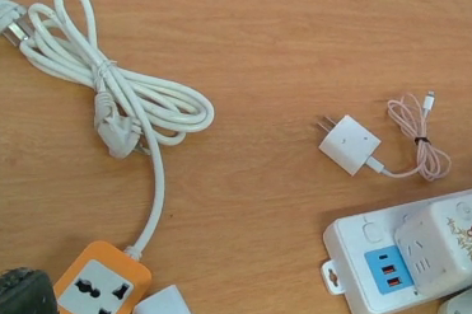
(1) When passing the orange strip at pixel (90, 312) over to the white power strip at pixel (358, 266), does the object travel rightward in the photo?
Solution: Yes
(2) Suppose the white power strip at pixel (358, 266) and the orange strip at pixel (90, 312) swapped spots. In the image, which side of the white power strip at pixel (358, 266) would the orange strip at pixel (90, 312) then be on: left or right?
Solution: Right
